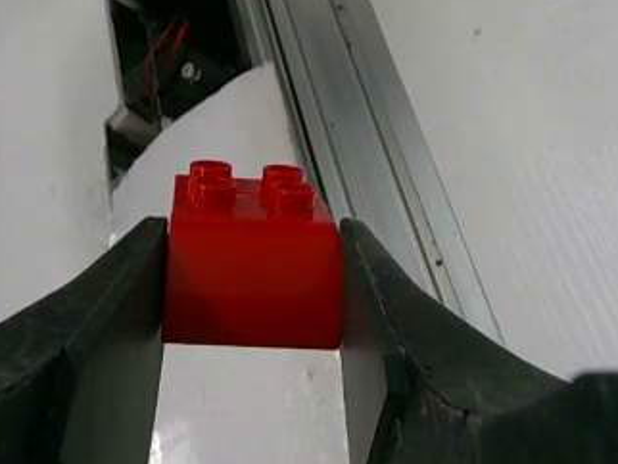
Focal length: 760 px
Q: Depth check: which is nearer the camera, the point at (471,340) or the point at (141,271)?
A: point at (471,340)
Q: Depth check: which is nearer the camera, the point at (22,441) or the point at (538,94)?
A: point at (22,441)
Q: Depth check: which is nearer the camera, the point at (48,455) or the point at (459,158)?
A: point at (48,455)
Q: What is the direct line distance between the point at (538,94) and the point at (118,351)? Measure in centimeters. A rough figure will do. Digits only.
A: 27
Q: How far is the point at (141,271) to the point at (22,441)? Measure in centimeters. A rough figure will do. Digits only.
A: 5
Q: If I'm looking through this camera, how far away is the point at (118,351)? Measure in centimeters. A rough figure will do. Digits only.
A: 10
